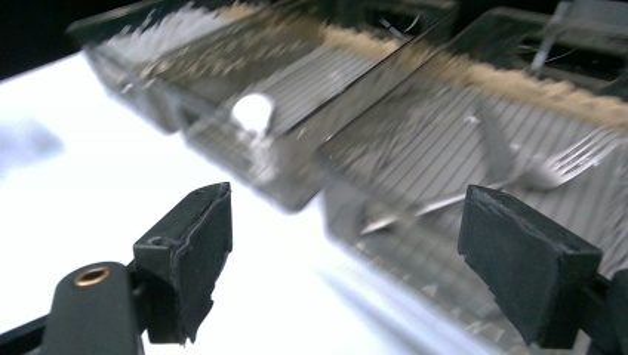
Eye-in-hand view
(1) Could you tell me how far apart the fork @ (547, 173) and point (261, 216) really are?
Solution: 22.8 cm.
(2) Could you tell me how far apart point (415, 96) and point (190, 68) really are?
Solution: 21.0 cm.
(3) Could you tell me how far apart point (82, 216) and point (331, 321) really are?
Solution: 22.2 cm.
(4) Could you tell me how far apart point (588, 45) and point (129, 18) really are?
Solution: 48.2 cm.
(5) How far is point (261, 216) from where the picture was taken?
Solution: 24.7 cm.
